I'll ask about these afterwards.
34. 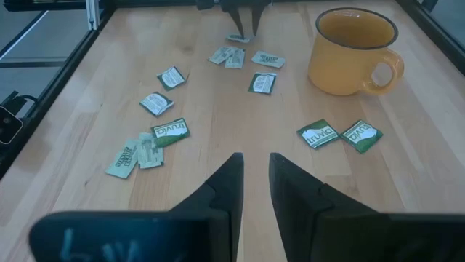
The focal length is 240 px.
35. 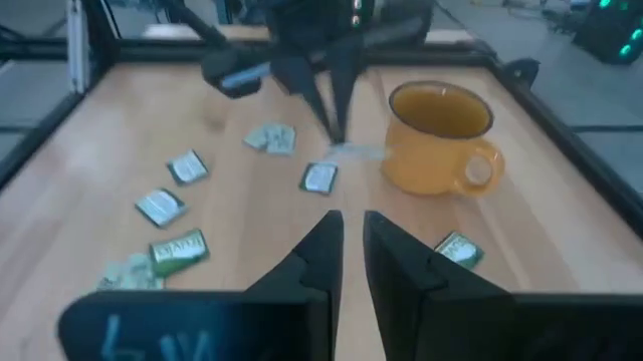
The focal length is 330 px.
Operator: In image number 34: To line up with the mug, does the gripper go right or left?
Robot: Right
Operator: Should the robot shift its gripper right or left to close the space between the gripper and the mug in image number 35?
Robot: Right
